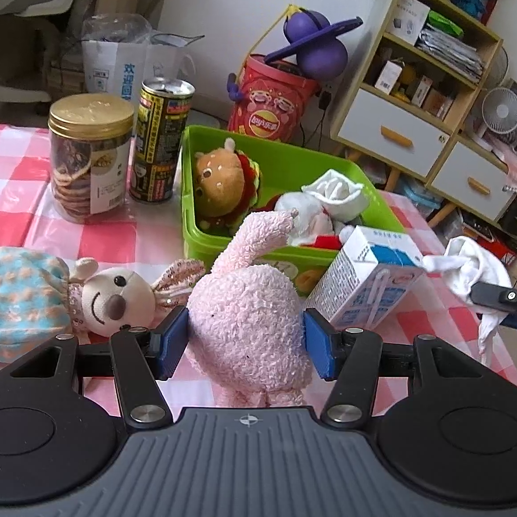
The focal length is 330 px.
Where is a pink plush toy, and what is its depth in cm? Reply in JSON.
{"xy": [249, 321], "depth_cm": 12.3}
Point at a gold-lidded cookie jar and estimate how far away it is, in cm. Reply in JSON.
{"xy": [91, 156], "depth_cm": 25.7}
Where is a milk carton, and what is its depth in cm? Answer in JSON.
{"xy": [374, 281], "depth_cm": 23.2}
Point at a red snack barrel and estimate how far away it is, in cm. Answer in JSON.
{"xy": [271, 102], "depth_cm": 101.8}
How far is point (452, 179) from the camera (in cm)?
101.1
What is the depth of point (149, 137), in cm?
30.2
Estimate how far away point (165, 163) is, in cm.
32.5
